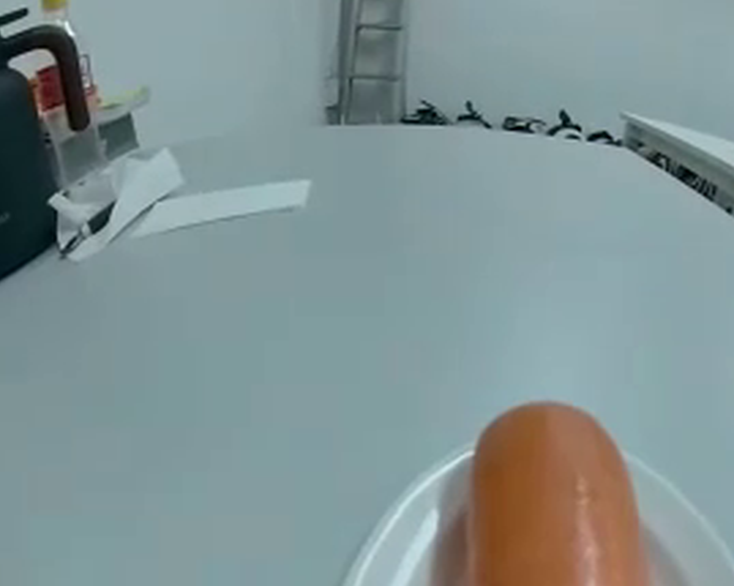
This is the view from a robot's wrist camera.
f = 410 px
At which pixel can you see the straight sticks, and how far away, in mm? straight sticks not found
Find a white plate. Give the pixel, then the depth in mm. (375, 573), 99 mm
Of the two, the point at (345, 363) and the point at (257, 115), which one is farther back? point at (257, 115)
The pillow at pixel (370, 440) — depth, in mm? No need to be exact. not found
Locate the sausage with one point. (552, 551)
